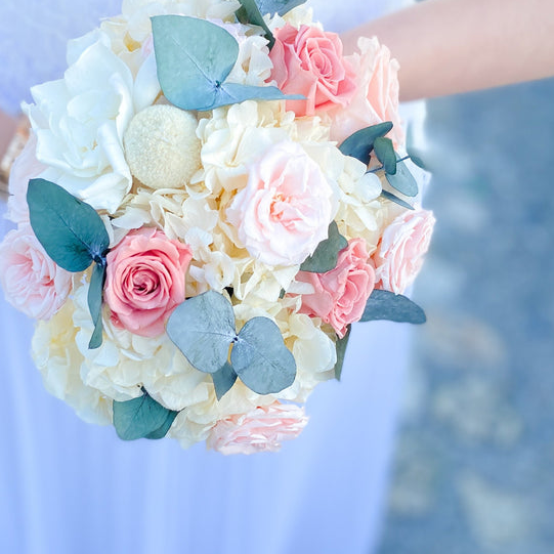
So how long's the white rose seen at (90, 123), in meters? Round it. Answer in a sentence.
Measured along its longest side, the white rose seen at (90, 123) is about 0.08 meters.
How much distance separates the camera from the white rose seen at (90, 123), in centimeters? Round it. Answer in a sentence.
The camera is separated from the white rose seen at (90, 123) by 63 centimeters.
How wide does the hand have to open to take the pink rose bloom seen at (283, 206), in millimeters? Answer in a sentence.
The width of the pink rose bloom seen at (283, 206) is 59 millimeters.
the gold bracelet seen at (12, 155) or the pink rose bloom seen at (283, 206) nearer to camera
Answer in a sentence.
Comparing the gold bracelet seen at (12, 155) and the pink rose bloom seen at (283, 206), the smaller distance from the camera belongs to the pink rose bloom.
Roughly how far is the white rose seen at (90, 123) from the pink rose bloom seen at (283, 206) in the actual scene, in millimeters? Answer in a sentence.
The distance from the white rose seen at (90, 123) to the pink rose bloom seen at (283, 206) is 105 millimeters.
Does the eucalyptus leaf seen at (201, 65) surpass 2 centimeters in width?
Yep.
